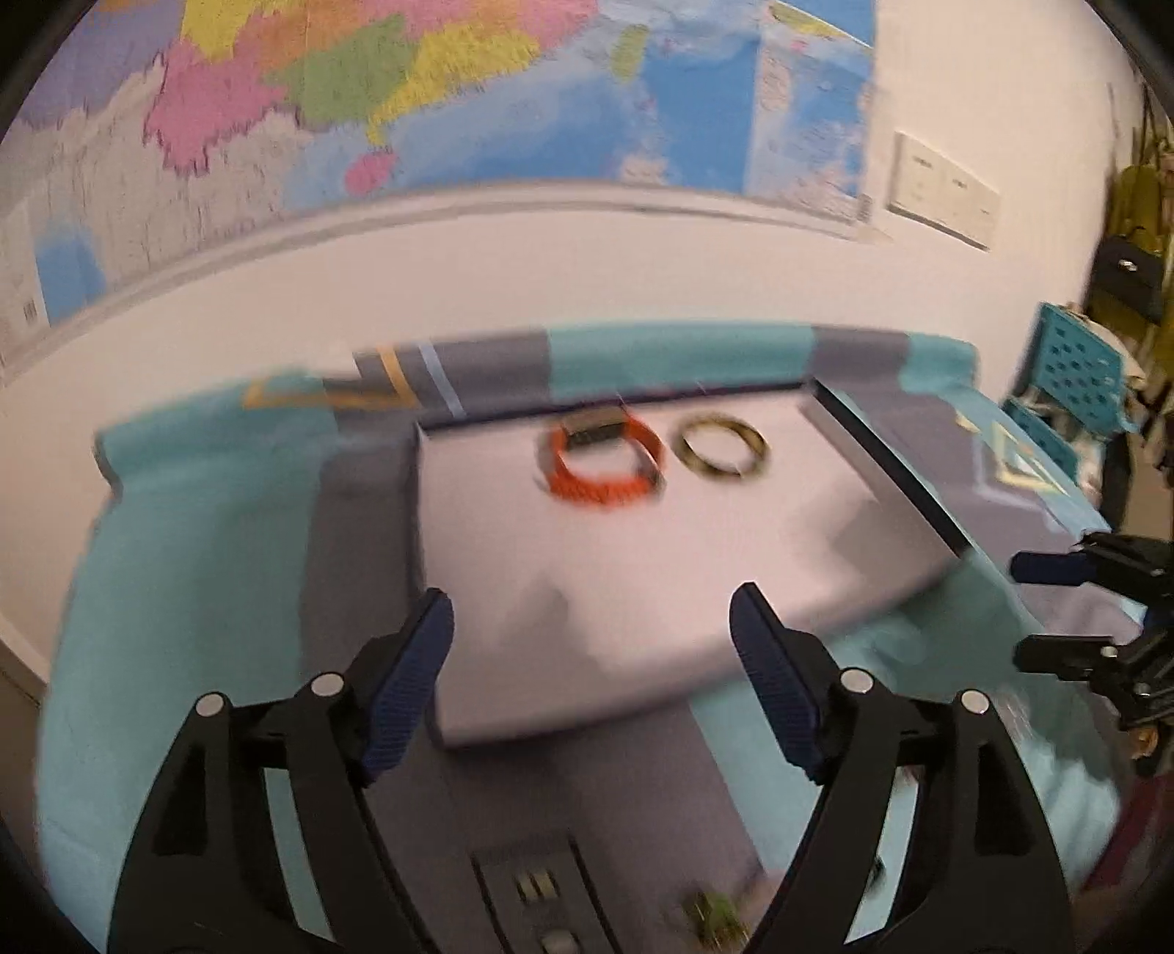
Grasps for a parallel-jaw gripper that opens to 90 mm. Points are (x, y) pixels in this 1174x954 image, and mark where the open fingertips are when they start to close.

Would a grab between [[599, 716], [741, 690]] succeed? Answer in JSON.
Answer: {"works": true}

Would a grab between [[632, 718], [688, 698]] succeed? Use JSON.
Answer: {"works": false, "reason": "too_narrow"}

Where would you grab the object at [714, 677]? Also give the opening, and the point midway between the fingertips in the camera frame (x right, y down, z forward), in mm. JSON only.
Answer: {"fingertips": [[662, 676], [685, 733]], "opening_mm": 28, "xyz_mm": [34, 94, 164]}

